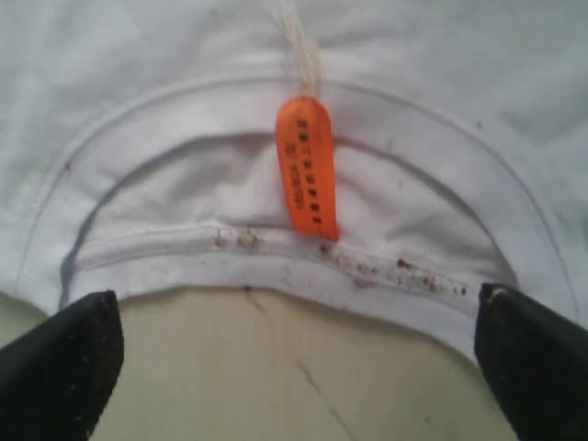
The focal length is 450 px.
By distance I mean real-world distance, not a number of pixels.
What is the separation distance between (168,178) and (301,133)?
56mm

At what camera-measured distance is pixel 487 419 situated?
0.566 feet

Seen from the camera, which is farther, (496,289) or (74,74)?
(74,74)

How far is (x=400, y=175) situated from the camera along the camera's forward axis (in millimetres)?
151

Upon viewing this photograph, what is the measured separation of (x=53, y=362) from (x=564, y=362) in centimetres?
9.7

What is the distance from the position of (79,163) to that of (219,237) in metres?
0.057

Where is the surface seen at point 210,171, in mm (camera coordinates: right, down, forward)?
(-29, -10, 160)

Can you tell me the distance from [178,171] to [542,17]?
0.125m

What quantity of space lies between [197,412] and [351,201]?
0.364 feet

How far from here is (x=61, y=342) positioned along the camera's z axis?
0.092 metres

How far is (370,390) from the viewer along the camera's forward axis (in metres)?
0.175

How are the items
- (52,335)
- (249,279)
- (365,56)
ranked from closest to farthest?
(52,335) → (365,56) → (249,279)

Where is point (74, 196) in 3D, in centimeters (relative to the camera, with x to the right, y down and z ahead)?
(-8.1, -0.1, 16.9)

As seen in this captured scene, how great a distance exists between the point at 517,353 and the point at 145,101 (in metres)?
0.133

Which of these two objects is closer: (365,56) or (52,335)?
(52,335)

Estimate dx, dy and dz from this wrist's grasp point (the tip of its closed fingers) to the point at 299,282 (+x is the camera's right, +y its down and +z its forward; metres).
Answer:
(0.001, -0.001, 0.047)

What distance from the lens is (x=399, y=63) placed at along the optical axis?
0.143 metres

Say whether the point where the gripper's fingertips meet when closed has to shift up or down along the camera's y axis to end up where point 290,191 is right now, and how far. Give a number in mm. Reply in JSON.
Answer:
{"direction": "up", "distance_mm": 35}

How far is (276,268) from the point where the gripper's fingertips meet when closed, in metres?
0.048

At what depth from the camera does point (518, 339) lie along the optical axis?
10.0 cm

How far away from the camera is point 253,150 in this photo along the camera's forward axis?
15.6 cm

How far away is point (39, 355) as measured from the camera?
3.36 inches

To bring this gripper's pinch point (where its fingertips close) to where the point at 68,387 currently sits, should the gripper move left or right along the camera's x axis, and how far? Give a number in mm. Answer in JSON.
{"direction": "left", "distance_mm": 48}

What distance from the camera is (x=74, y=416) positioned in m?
0.098

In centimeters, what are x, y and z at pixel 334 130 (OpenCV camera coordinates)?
(1.4, -2.3, 15.0)

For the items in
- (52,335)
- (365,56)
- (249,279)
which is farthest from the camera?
(249,279)

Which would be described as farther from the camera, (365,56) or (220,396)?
(220,396)
